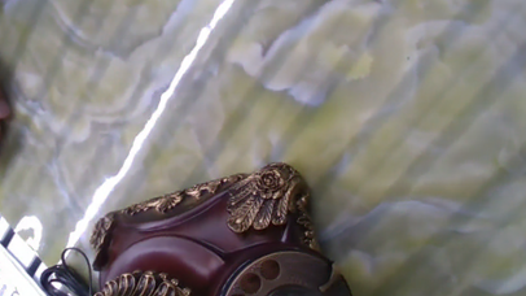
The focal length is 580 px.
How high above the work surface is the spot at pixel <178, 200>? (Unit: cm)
~4.1 centimeters

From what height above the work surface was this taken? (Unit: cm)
~37.6 centimeters

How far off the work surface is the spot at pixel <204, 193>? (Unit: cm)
~3.9 centimeters

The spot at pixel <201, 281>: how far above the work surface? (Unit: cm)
~8.7 centimeters

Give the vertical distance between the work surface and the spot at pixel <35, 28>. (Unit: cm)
~0.0 centimeters

